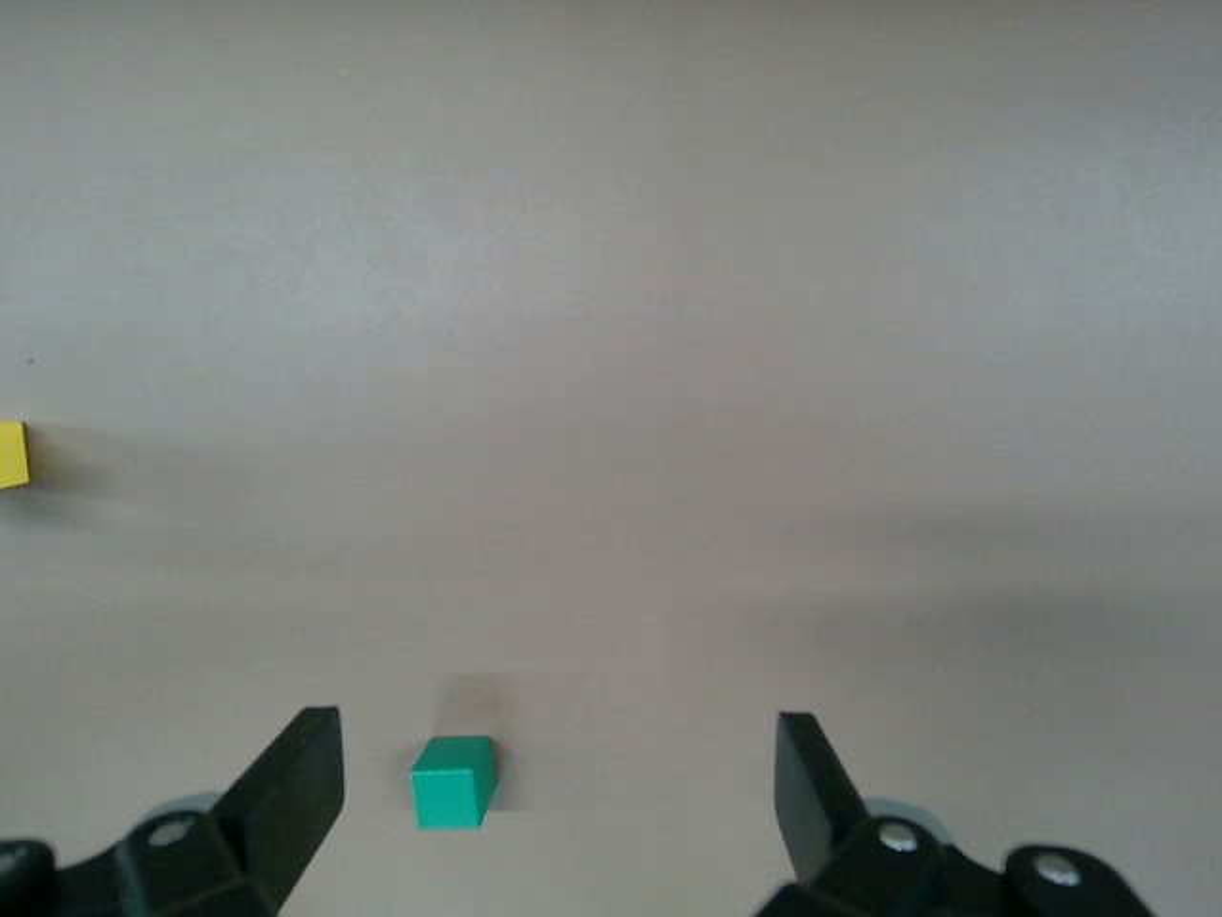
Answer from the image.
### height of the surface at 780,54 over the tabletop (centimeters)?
Roughly 0.0 cm

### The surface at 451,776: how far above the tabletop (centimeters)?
Roughly 5.0 cm

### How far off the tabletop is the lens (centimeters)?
Roughly 54.1 cm

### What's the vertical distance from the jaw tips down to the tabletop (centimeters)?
Roughly 38.9 cm

